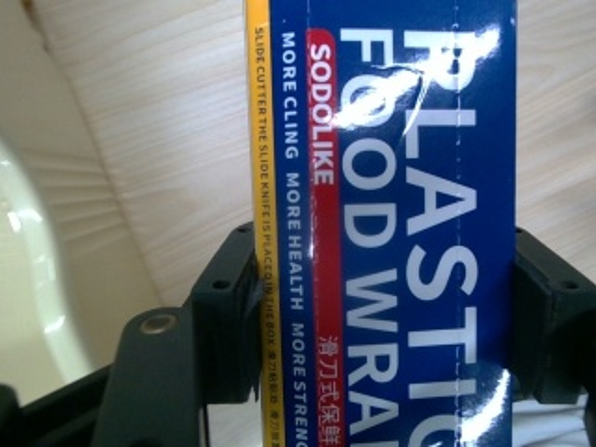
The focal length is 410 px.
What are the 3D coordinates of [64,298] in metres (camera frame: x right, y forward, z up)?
(-0.089, 0.163, -0.029)

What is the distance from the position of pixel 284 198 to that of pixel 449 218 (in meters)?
0.034

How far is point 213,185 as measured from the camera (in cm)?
31.1

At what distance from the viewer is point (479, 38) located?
0.077 m

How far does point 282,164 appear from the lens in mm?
81

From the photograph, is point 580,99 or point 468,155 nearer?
point 468,155

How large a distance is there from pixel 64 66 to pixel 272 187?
27.8cm

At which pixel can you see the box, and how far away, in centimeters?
(406,224), 8.0 centimeters

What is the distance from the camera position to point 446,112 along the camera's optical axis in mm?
78

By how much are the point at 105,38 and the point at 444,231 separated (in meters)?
0.295

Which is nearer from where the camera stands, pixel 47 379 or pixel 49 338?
pixel 49 338

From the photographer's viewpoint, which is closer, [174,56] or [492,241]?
[492,241]

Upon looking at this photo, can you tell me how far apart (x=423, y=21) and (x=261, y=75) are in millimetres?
33

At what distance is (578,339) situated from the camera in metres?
0.069

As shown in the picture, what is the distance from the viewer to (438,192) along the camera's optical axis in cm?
7.9

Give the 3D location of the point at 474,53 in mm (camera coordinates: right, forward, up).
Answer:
(35, 77, 34)

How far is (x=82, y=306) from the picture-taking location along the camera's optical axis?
197 millimetres

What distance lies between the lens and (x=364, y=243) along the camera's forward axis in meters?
0.081
